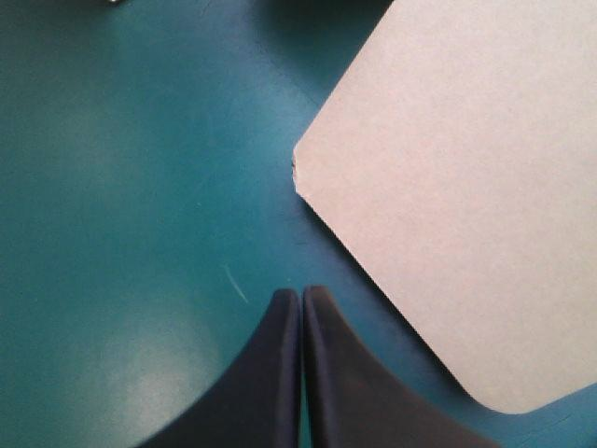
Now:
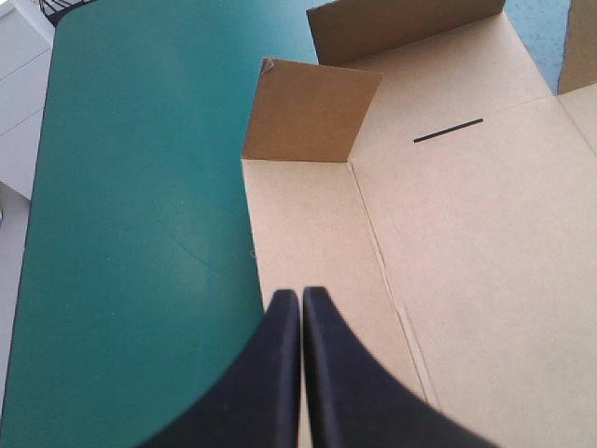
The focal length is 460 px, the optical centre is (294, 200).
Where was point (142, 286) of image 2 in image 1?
out of view
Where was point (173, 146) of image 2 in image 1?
out of view
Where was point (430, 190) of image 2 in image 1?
out of view
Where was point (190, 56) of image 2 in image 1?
out of view
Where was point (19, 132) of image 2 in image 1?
out of view
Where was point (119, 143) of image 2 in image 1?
out of view
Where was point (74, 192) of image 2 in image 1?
out of view
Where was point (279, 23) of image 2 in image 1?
out of view
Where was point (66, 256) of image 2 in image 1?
out of view
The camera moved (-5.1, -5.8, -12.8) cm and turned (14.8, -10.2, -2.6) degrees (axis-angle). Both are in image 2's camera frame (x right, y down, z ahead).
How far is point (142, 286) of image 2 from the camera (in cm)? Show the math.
Same point in image 1: out of view, so can't triangulate
Estimated depth ≈ 40.5 cm
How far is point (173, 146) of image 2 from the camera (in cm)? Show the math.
Same point in image 1: out of view, so can't triangulate
Estimated depth ≈ 47.7 cm
